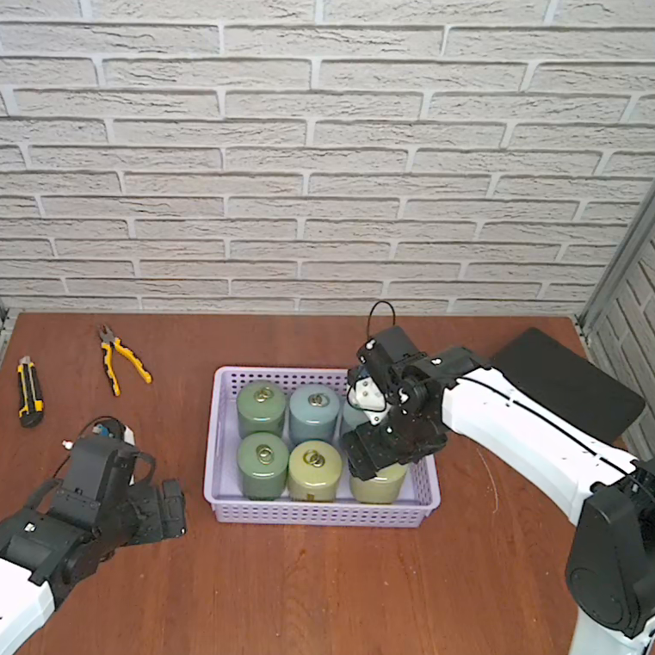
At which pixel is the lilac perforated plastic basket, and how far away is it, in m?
(278, 455), 0.929 m
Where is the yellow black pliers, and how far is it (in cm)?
(110, 342), 116.3 cm
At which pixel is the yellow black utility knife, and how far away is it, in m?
(31, 409), 1.068 m
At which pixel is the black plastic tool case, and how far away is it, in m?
(576, 379), 1.071 m
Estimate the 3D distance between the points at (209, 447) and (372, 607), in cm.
32.7
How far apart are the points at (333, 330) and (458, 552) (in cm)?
48.1
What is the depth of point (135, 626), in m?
0.86
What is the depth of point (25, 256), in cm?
116.0
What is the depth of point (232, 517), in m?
0.93
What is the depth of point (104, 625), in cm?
85.7
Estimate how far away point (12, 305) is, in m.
1.26
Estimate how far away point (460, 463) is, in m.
1.03
